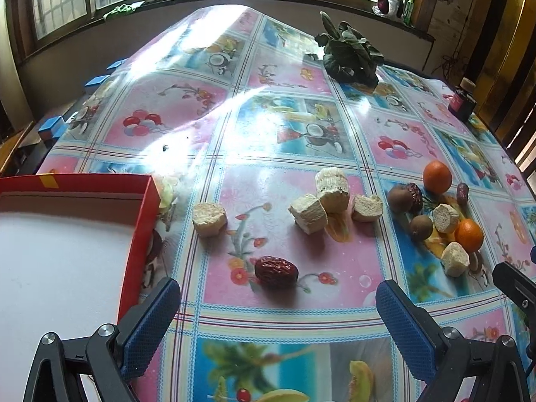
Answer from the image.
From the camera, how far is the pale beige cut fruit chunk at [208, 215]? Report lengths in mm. 163 mm
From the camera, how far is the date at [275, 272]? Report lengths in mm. 143 mm
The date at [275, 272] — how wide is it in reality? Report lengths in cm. 2.7 cm
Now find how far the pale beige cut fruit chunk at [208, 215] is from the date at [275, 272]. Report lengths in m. 0.063 m
